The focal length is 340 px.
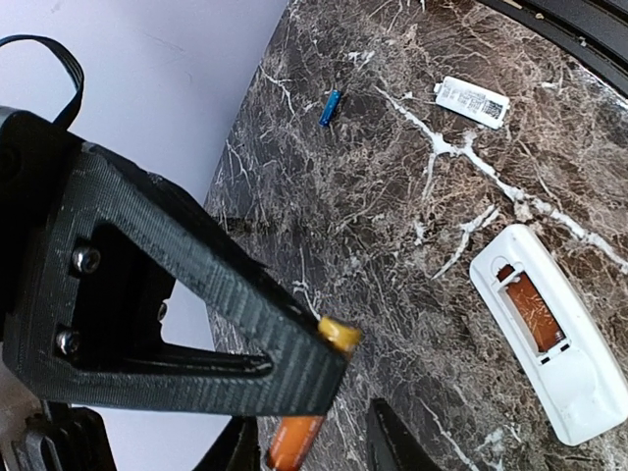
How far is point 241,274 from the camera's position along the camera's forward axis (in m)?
0.067

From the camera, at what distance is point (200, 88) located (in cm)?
61.4

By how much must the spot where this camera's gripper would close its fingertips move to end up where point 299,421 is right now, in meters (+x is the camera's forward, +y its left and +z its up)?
(-0.023, 0.004, 0.012)

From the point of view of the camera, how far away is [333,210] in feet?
1.120

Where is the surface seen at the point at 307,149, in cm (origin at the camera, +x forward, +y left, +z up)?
(38.8, -0.2, 10.3)

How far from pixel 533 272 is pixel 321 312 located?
23.4cm

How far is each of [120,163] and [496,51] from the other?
24.0 centimetres

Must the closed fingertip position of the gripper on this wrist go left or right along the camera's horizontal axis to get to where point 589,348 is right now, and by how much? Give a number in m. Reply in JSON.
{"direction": "right", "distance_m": 0.140}

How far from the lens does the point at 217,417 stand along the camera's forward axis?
1.934ft

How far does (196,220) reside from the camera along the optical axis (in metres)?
0.072

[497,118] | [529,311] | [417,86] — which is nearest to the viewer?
[529,311]

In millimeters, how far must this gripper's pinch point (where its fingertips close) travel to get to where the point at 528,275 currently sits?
138

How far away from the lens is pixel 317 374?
0.066 meters

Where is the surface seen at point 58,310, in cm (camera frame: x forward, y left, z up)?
(6.0, 5.5, -1.6)

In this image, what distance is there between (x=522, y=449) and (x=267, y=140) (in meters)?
0.475

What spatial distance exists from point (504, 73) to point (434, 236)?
0.426 ft

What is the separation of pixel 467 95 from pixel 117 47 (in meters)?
0.592

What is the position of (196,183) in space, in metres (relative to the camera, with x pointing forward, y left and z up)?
(0.808, 0.274, 0.135)

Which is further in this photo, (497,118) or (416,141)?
(416,141)

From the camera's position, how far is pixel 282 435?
0.071 metres

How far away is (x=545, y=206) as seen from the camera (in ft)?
0.538

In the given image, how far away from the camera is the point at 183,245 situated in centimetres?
6.5

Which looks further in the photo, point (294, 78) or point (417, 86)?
point (294, 78)

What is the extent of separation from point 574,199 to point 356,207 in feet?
0.640

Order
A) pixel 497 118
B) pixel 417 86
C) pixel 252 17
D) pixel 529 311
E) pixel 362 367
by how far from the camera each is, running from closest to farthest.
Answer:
pixel 529 311, pixel 497 118, pixel 417 86, pixel 362 367, pixel 252 17

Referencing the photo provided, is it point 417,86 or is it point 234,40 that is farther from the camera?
point 234,40

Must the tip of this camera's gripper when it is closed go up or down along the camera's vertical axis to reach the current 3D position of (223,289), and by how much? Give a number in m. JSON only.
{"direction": "up", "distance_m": 0.043}
